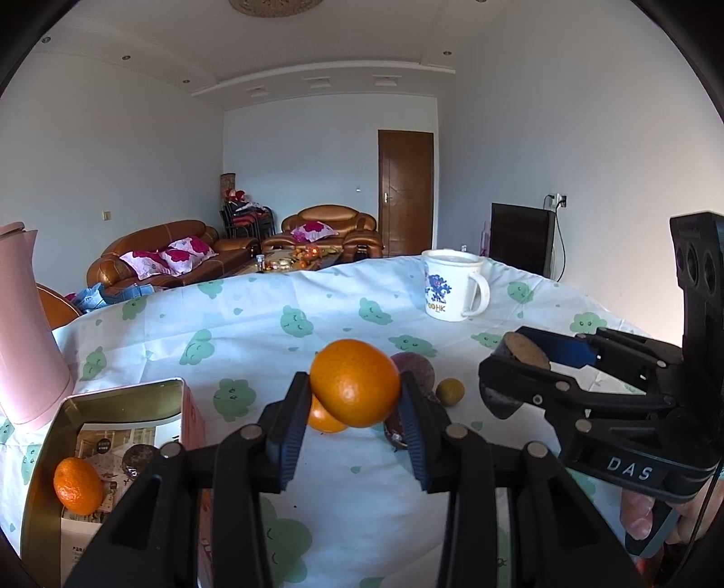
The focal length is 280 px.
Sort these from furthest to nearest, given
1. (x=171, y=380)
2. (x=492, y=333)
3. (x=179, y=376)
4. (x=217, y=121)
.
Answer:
(x=217, y=121)
(x=492, y=333)
(x=179, y=376)
(x=171, y=380)

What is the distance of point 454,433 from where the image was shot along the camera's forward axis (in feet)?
0.249

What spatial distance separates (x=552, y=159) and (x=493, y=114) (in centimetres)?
105.8

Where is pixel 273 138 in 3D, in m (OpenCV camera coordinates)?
(-1.292, -2.731, 3.678)

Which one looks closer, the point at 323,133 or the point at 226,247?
the point at 226,247

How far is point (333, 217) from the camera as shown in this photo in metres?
3.712

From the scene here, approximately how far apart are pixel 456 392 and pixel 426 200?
4299 millimetres

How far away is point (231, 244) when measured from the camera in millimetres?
3173

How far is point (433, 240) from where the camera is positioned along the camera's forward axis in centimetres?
422.9

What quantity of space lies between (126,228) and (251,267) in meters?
1.678

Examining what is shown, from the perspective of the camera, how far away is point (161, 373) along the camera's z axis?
271mm

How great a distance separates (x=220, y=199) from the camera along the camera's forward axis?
390.2cm

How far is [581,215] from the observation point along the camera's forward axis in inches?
40.80

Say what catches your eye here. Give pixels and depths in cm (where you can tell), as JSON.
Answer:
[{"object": "small yellow-green fruit", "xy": [450, 391], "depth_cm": 23.4}, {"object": "dark round fruit", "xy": [137, 457]}, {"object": "open tin box", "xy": [112, 402]}, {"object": "purple fruit", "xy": [413, 367]}, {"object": "mandarin", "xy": [78, 485]}]

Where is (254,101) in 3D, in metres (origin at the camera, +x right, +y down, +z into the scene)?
(-1.622, -3.372, 3.341)

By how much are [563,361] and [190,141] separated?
4386mm

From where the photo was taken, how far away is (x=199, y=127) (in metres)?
2.982

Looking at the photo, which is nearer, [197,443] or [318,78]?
[197,443]
